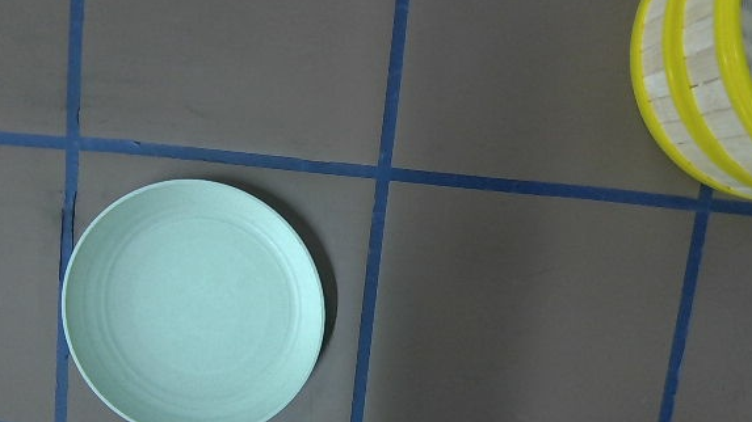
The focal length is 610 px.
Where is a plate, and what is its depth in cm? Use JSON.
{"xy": [194, 299], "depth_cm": 48.1}
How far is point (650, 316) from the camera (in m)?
0.470
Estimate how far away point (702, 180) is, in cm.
43.8
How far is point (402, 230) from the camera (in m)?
0.471
